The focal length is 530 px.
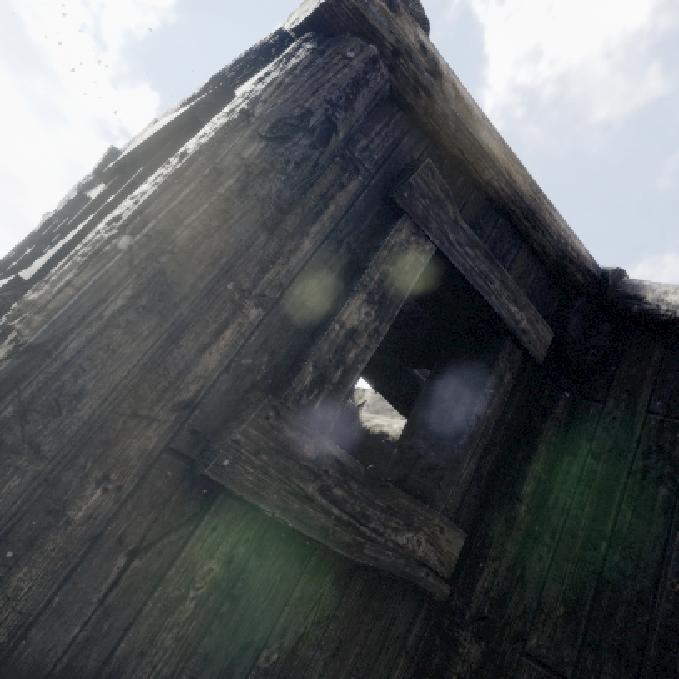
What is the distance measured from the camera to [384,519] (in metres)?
2.08

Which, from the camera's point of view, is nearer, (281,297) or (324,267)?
(281,297)

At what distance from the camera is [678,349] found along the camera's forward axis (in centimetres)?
287

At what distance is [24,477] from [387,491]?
4.06 ft

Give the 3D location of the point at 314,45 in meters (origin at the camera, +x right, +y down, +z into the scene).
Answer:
(-0.09, -1.10, 2.01)

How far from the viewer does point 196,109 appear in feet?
7.29

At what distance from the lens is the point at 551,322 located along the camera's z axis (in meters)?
3.12

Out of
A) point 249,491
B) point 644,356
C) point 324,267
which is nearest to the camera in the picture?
point 249,491

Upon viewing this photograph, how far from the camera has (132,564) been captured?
1.56 meters

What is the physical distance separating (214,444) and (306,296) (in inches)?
24.6

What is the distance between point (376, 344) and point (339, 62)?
3.47 feet

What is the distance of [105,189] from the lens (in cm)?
299

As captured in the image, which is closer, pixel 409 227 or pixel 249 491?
pixel 249 491

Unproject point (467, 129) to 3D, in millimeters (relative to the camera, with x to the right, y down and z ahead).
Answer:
(597, -972, 2423)

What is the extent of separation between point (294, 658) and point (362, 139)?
196 centimetres

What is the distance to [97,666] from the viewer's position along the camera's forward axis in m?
1.49

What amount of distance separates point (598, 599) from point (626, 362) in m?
1.37

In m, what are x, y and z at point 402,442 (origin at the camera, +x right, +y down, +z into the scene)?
(0.33, 0.52, 2.67)

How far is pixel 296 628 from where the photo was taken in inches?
75.1

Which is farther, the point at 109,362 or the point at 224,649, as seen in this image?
the point at 224,649

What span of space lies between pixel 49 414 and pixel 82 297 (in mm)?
314

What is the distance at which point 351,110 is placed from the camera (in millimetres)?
2000

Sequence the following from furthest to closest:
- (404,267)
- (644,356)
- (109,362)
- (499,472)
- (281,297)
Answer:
(644,356)
(499,472)
(404,267)
(281,297)
(109,362)
